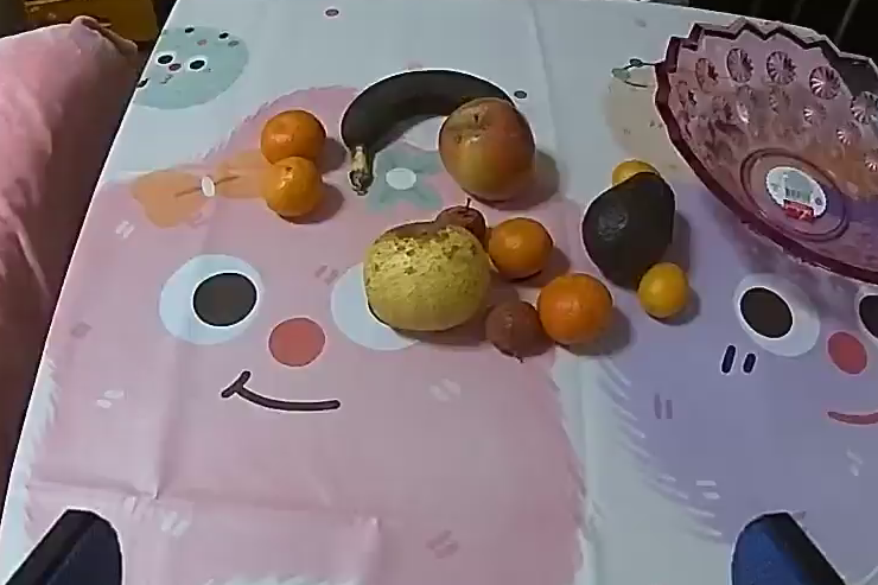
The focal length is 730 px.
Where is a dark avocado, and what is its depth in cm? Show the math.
Location: (630, 222)
Endpoints: (601, 195), (663, 257)
Span in pixels = √((663 − 601)² + (257 − 195)²) = 88 px
True span ≈ 5.5 cm
Depth = focal length × true span / span in pixels = 730 × 5.5 / 88 = 45.6 cm
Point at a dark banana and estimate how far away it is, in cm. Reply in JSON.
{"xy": [393, 105], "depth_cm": 52.3}
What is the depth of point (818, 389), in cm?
42.2
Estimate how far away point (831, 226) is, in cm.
49.6
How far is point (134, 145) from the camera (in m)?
0.528
